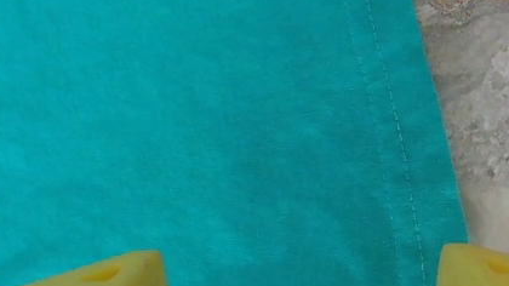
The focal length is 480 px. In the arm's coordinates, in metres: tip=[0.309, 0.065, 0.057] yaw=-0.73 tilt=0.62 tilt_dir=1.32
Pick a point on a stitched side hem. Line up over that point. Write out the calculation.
Stitched side hem: pixel (393, 115)
Spot straight below the gripper: (346, 232)
Gap right in the image ≈ 0.014 m
Gap up in the image ≈ 0.033 m
Image right, in the arm's axes = (cos(yaw), sin(yaw)) = (cos(-0.73), sin(-0.73)) = (0.745, -0.667)
Image up, in the arm's axes = (-sin(yaw), cos(yaw)) = (0.667, 0.745)
Move = gap right × image right + gap up × image up = 0.014 × (0.745, -0.667) + 0.033 × (0.667, 0.745) = (0.032, 0.015) m
Goal = tip + move = (0.309, 0.065) + (0.032, 0.015) = (0.341, 0.080) m
Distance to move = √(0.032² + 0.015²) = 0.035 m
Already lined up (within 0.02 m)? 0.035 ≥ 0.02, so no
